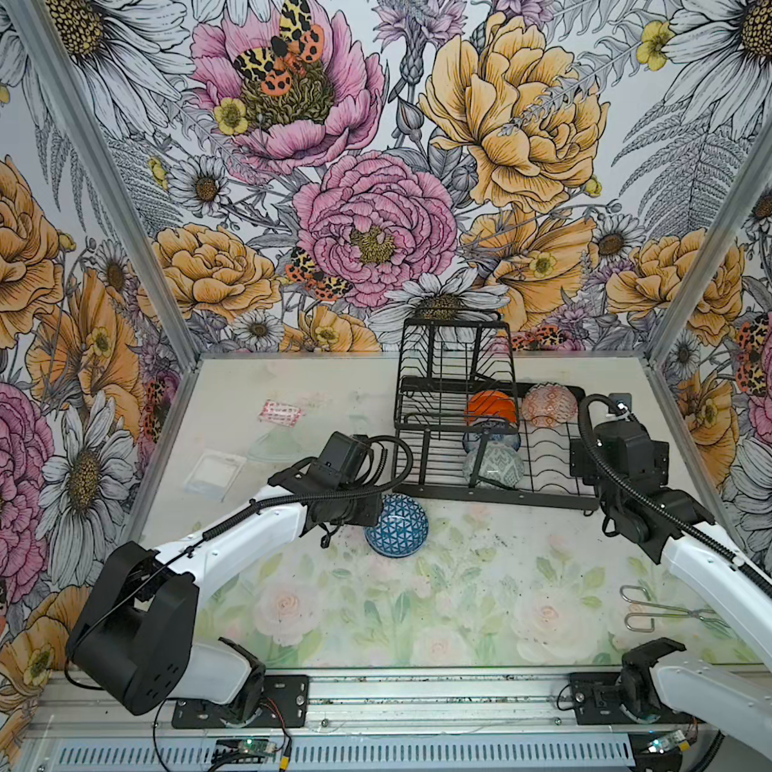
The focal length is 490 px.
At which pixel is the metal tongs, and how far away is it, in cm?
(622, 588), 86.8 cm
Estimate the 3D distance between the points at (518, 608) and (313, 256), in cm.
81.1
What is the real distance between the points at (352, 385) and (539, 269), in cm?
51.7
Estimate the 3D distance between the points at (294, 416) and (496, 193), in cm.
63.8
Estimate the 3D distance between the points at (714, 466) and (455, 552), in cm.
61.3
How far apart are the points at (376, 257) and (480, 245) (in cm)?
22.5
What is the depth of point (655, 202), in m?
0.976
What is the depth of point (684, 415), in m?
1.173
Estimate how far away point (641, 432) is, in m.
0.609
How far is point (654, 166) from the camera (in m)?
0.920
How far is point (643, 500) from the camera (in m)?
0.536
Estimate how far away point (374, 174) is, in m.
0.933
